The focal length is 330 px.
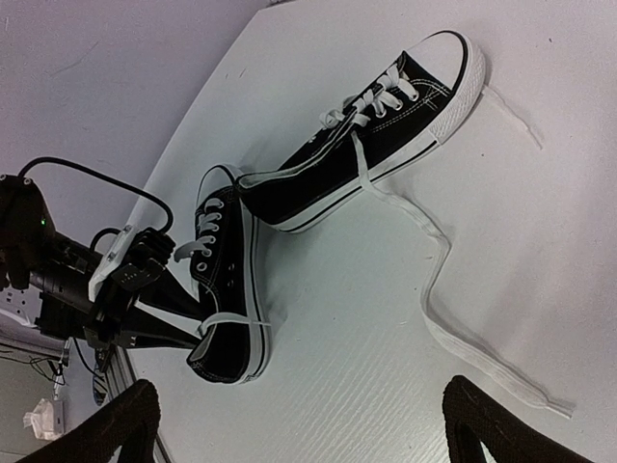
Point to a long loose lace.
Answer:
(431, 281)

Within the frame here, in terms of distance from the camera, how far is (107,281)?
8.72 inches

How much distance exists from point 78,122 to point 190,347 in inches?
21.93

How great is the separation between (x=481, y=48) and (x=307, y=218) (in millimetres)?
235

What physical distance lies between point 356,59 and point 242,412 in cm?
40.7

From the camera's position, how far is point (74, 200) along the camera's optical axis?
0.606 meters

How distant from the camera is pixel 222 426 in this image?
0.978 feet

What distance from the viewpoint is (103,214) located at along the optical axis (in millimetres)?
659

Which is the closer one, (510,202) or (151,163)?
(510,202)

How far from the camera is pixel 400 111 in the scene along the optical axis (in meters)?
0.249

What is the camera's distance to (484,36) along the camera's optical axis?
249 millimetres

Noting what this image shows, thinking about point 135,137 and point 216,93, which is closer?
point 216,93

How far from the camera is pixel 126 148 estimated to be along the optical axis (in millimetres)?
636

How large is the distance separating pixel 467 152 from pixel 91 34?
692 mm

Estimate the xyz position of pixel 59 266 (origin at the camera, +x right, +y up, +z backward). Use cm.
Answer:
(-20.8, -2.9, -23.3)

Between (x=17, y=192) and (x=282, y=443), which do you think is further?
(x=282, y=443)

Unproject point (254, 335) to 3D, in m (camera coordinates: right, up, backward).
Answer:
(-0.042, -0.093, -0.289)

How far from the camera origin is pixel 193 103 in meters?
0.661
